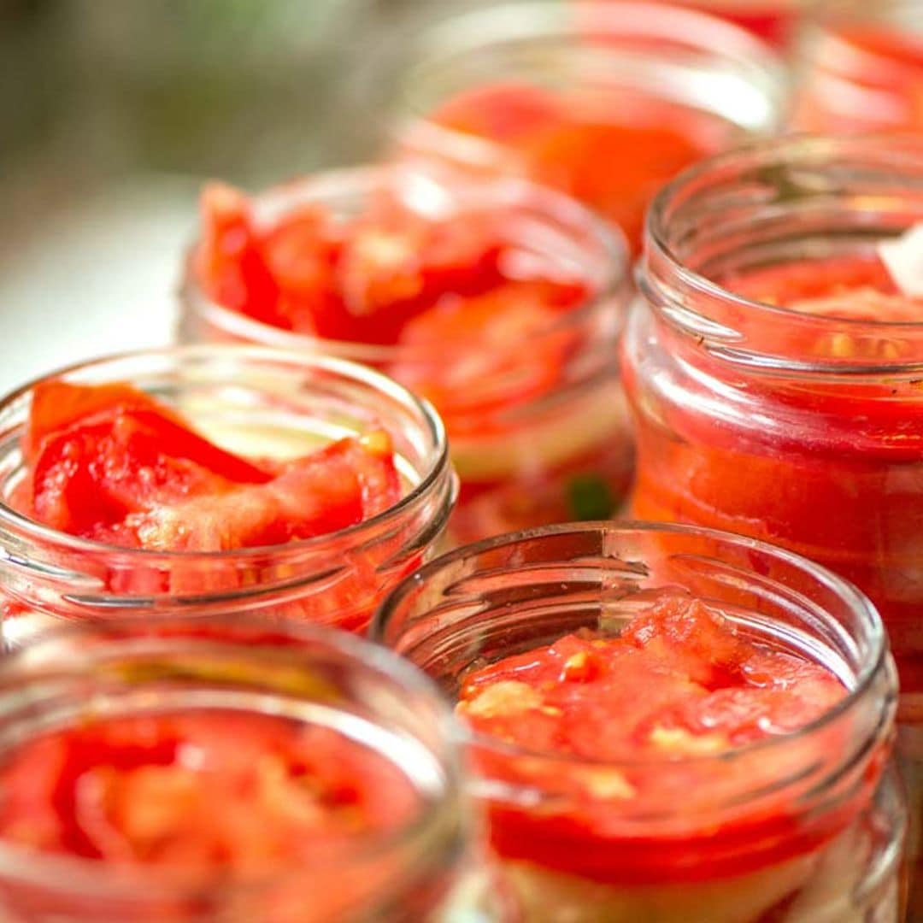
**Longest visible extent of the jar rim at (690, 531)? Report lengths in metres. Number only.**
0.071

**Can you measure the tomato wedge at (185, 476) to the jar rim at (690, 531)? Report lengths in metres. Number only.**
0.078

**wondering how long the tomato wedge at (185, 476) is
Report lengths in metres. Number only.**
0.056

